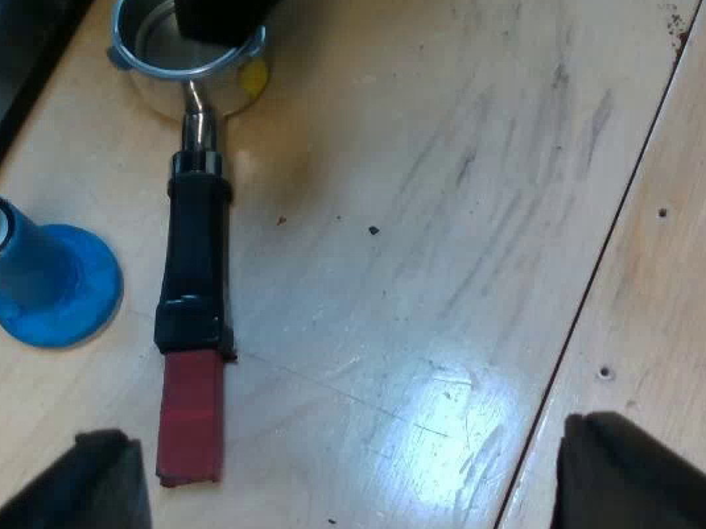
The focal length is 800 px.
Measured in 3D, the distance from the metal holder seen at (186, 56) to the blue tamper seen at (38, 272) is 11.7 cm.
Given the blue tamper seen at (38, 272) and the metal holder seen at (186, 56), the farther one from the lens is the metal holder.
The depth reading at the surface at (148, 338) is 32.2 cm.
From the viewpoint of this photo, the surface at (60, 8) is 34.2 cm away.
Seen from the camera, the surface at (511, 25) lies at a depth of 36.0 cm.
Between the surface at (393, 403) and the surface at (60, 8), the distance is 21.6 cm.
